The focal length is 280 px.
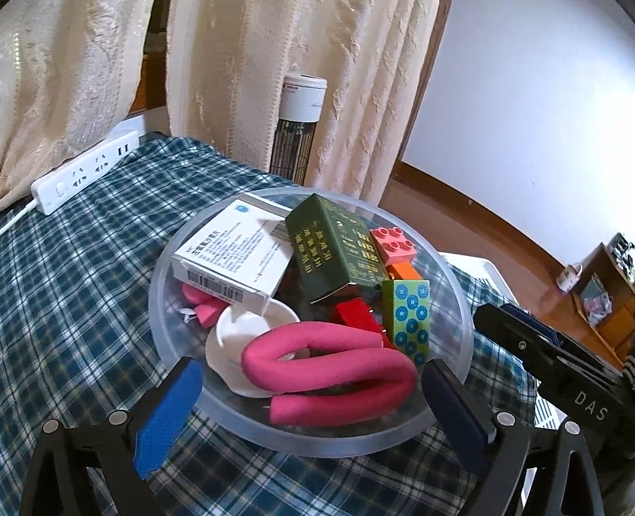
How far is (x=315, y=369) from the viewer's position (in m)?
0.116

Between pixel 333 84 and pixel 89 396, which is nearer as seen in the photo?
pixel 89 396

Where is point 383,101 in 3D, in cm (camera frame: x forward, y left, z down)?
(98.0, -27.4, -64.8)

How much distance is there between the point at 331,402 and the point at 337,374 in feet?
0.046

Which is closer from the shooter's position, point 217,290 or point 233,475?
point 233,475

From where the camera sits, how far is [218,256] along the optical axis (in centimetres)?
15.3

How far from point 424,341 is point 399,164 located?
8.335 ft

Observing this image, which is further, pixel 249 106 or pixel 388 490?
pixel 249 106

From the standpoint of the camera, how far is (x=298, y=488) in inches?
4.15

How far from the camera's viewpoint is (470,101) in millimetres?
1764

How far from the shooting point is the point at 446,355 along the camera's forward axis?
0.621ft

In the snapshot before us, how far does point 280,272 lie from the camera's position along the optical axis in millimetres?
161

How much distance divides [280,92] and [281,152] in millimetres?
160

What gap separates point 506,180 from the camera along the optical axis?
1.914 m

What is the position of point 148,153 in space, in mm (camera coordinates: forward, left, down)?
(342, 255, -166)

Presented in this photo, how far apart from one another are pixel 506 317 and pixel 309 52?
80.0 cm

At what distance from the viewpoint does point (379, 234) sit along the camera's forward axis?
0.214 metres

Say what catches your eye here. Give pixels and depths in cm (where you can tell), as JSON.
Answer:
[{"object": "clear plastic bowl", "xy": [452, 291]}, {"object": "dark green box", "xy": [336, 251], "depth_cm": 15.7}, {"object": "white dish", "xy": [238, 334], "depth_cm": 14.6}, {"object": "white power strip", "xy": [82, 179]}, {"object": "white medicine box", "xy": [230, 260], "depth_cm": 15.4}, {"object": "pink foam roll", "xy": [331, 375], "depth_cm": 11.6}]
